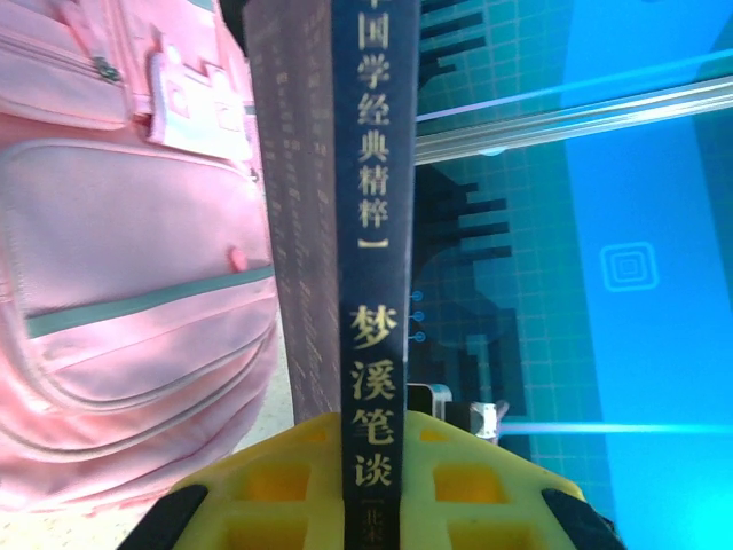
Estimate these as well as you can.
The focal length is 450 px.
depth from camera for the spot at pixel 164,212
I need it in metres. 0.288
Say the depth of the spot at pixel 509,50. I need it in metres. 0.609
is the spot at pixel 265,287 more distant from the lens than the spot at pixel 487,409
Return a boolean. true
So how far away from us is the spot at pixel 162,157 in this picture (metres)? 0.294
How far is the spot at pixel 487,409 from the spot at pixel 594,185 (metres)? 0.608
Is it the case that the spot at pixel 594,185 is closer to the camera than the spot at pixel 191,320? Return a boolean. false
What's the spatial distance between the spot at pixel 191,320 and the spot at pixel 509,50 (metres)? 0.556
